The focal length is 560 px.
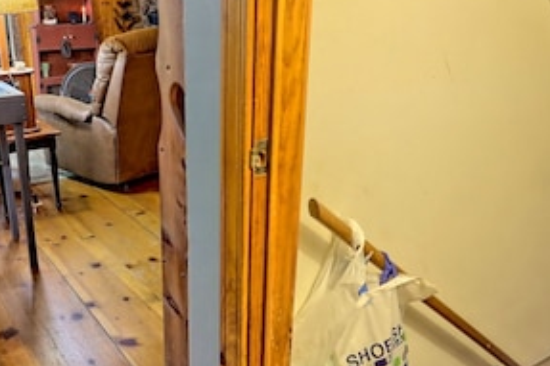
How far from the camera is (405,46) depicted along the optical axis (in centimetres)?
136

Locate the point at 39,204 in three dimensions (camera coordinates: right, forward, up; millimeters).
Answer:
(-1435, 3206, -127)

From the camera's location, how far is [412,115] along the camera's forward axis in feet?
4.80

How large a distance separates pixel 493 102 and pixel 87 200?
2476mm

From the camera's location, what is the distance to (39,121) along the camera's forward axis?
3.40 metres

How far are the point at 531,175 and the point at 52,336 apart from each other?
1.75m

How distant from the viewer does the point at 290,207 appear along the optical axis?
115 cm

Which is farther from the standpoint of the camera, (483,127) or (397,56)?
(483,127)

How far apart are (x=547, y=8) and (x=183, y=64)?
1038 mm

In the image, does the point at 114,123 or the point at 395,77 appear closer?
the point at 395,77

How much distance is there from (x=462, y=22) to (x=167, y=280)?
1.06 meters

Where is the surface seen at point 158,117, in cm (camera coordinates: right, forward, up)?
(-76, 351, 42)

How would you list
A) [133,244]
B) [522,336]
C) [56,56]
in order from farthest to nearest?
[56,56], [133,244], [522,336]

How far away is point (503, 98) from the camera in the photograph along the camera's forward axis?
5.54 ft

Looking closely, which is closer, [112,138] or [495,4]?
[495,4]

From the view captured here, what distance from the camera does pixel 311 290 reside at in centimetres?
140

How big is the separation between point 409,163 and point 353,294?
15.9 inches

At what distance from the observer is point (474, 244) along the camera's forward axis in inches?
73.3

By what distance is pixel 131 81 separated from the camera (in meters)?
3.27

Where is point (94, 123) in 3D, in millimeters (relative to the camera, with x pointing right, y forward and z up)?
(-1154, 3418, 377)

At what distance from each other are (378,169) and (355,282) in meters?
0.30

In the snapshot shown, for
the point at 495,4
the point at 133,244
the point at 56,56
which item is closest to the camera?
the point at 495,4

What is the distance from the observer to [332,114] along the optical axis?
4.24 ft
